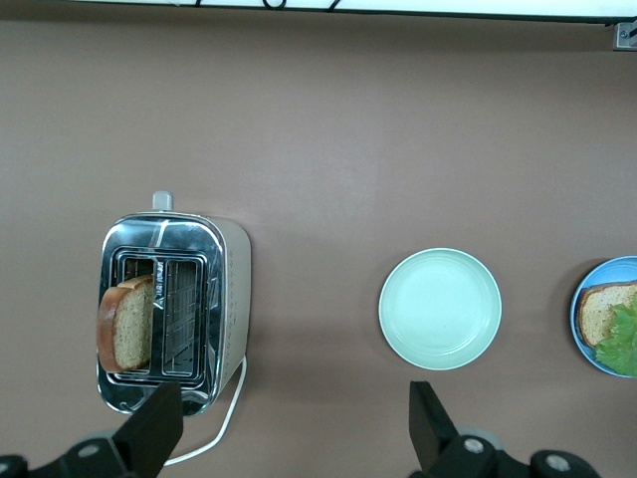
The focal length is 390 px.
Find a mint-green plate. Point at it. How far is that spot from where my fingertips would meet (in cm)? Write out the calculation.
Where the fingertips would meet: at (297, 389), depth ≈ 16.4 cm
Mint-green plate: at (441, 303), depth ≈ 63.6 cm
Ahead = object depth - fingertip depth = 63.6 - 16.4 = 47.2 cm
Right of the fingertips ≈ 20.8 cm
Down from the fingertips ≈ 3.7 cm
Total distance = sqrt(ahead^2 + right^2 + down^2) = sqrt(47.2^2 + 20.8^2 + 3.7^2) = 51.7 cm
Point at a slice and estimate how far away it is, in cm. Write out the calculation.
Pixel: (124, 319)
Opposite edges: (122, 370), (127, 281)
Apparent span = sqrt((127 - 122)^2 + (370 - 281)^2) = 89 px
True span ≈ 10.1 cm
Distance from the camera = focal length * true span / apparent span = 390 * 10.1 / 89 = 44.3 cm
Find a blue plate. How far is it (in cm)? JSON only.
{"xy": [620, 269], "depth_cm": 62.8}
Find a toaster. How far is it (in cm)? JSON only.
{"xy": [195, 254], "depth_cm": 45.9}
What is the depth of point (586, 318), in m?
0.614
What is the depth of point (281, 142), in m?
0.637
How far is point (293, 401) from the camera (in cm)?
64.6
